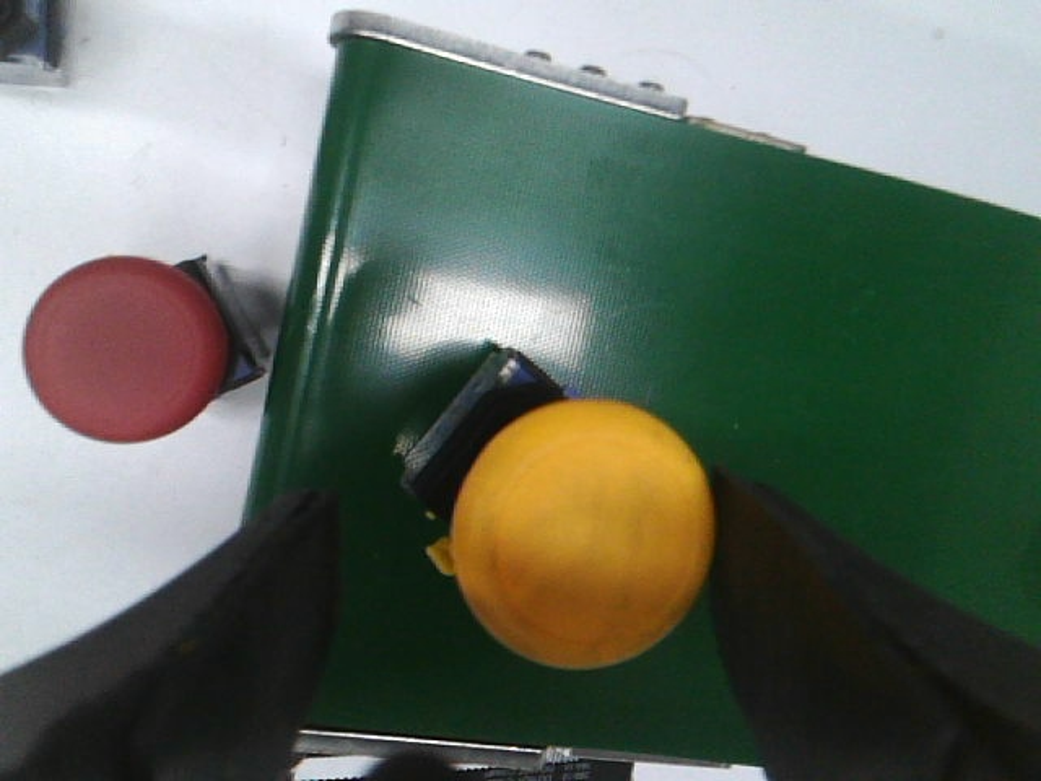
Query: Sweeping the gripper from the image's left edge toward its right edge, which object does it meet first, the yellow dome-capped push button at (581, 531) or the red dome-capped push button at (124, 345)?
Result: the red dome-capped push button
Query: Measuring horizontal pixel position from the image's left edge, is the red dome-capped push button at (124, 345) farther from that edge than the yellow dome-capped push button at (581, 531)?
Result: no
